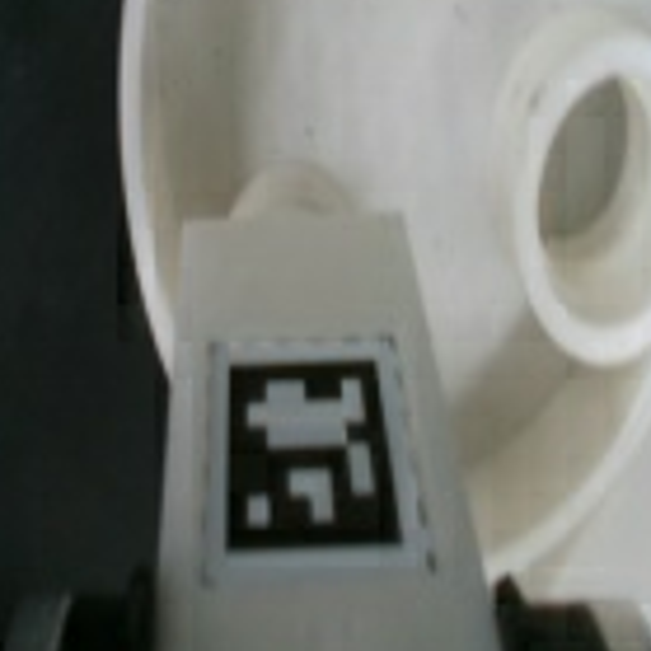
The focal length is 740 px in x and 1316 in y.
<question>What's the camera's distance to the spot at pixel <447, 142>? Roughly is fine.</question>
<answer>146 mm</answer>
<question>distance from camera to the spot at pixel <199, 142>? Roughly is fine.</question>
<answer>144 mm</answer>
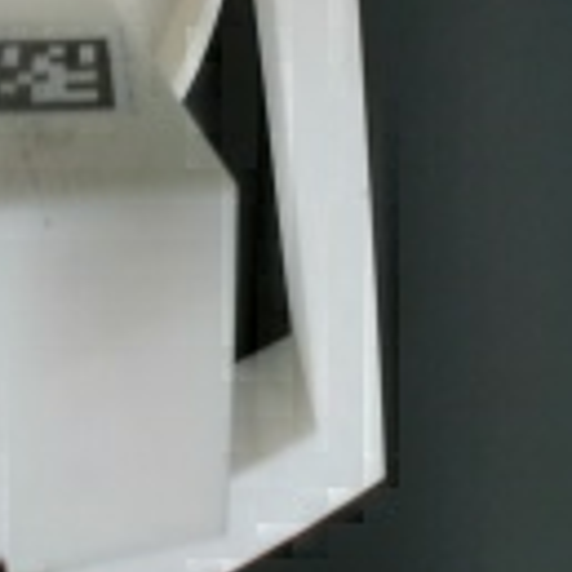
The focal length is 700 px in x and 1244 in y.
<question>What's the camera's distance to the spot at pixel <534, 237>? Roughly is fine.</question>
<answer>247 mm</answer>
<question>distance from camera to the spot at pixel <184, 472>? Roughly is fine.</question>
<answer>108 mm</answer>
